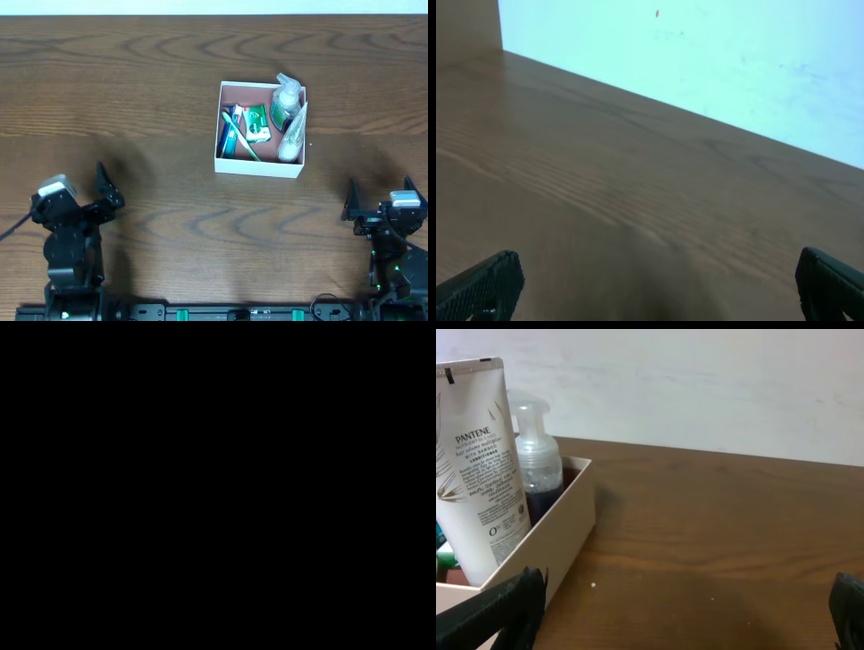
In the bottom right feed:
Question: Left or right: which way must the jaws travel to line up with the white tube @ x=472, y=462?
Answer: Left.

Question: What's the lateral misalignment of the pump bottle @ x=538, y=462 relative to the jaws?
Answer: Something like 137 mm to the left.

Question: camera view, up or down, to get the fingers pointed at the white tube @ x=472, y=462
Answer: Up in the wrist-cam view.

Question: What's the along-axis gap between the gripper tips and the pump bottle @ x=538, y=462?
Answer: About 177 mm along the axis.

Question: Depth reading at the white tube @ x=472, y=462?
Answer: Roughly 178 mm from the viewpoint.

